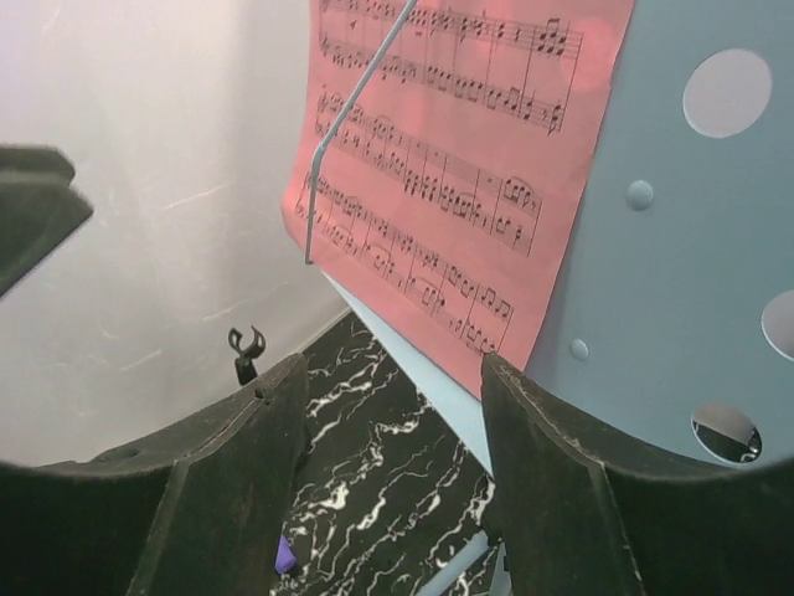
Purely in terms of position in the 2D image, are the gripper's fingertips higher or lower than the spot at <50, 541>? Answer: Higher.
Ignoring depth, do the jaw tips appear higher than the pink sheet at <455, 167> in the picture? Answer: No.
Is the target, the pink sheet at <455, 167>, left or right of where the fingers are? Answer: Right.
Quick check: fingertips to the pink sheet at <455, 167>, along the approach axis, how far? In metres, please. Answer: 0.096 metres.
